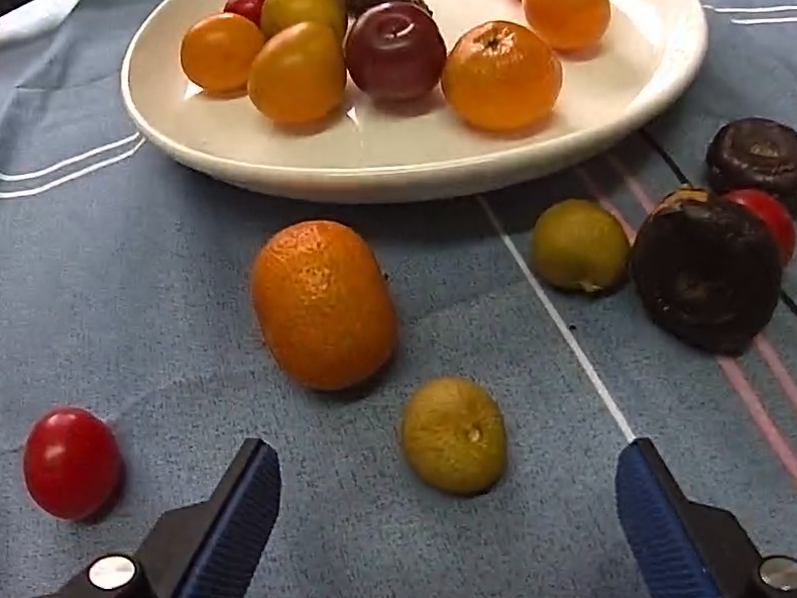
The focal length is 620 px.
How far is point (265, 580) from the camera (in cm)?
13.4
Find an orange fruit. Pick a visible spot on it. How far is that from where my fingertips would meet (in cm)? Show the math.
Where the fingertips would meet: at (444, 456), depth ≈ 13.1 cm
Orange fruit: at (323, 307), depth ≈ 14.6 cm
Forward = object depth − fingertip depth = 14.6 − 13.1 = 1.5 cm
Right of the fingertips ≈ -2.9 cm
Down from the fingertips ≈ -3.2 cm
Total distance = √(forward² + right² + down²) = √(1.5² + (-2.9)² + (-3.2)²) = 4.6 cm
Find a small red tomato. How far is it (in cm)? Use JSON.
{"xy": [71, 453], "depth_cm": 13.7}
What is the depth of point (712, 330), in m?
0.158
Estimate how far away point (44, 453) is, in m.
0.134
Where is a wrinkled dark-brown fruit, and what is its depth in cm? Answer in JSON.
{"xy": [704, 262], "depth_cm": 14.9}
